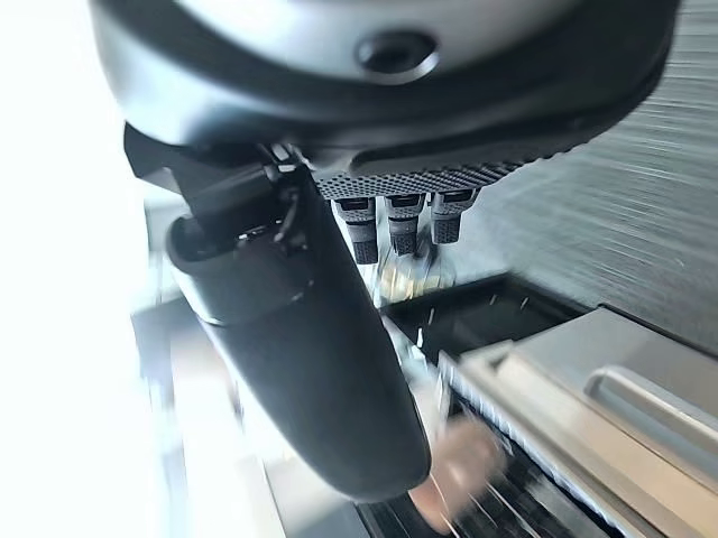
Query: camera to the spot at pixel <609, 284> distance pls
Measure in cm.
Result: Looks like 72 cm.
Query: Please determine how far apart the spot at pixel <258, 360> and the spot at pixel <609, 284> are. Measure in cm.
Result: They're about 85 cm apart.
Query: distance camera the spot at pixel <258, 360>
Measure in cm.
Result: I'd estimate 6 cm.
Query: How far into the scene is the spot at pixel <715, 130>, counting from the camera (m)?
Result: 0.54 m, roughly.
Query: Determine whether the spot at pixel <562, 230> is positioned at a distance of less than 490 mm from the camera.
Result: no
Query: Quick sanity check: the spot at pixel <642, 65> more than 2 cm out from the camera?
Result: yes
